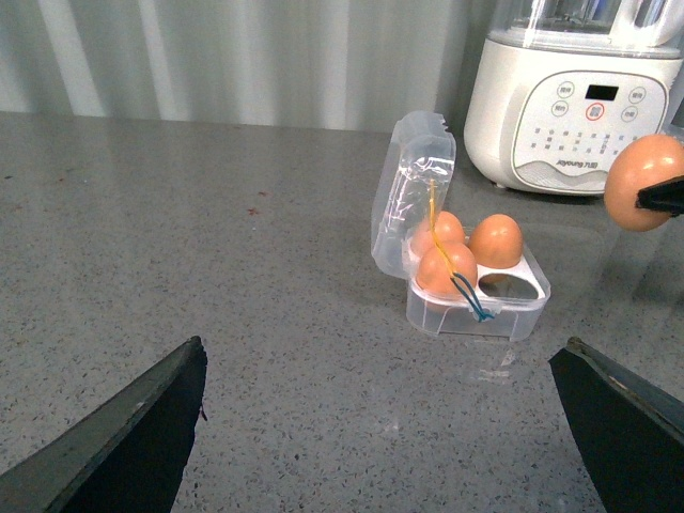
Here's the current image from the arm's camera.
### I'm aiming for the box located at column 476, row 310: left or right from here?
right

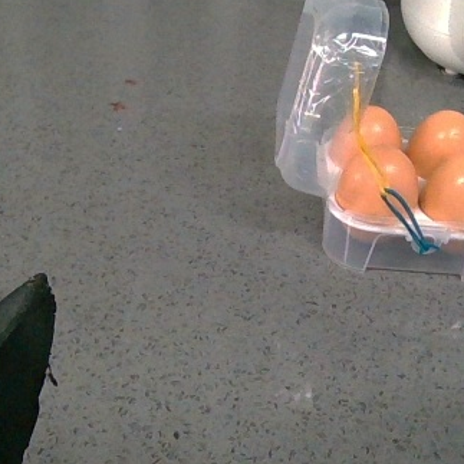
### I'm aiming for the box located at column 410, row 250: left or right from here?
right

